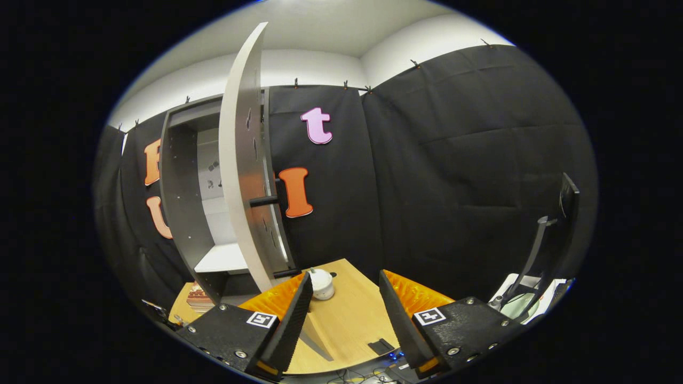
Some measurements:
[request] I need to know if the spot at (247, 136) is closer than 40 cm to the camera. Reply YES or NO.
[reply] YES
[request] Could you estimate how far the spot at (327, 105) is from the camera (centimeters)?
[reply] 77.8 cm
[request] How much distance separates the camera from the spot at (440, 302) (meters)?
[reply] 0.072 m
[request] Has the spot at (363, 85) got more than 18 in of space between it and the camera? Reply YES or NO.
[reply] YES
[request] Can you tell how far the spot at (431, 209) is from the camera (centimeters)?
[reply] 72.9 cm
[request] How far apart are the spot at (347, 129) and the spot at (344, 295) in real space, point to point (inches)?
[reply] 34.3 in
